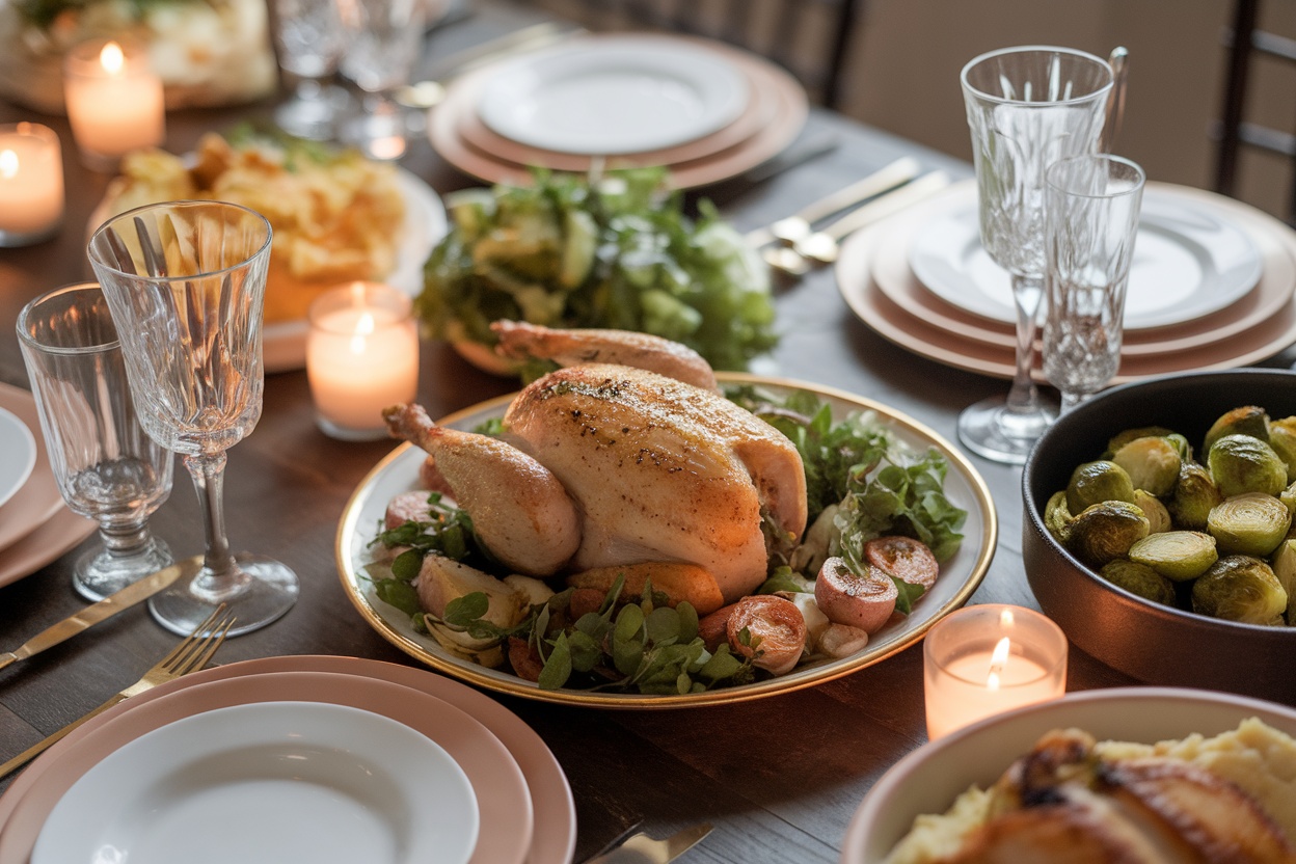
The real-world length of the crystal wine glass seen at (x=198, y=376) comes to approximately one hundred ninety-five millimetres.
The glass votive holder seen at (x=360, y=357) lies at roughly one thousand fifty-three millimetres from the camera.
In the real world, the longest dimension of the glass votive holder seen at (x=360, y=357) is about eighty-five millimetres.
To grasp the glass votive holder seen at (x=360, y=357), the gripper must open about sixty-one millimetres.
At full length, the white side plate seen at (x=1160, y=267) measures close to two hundred one millimetres.
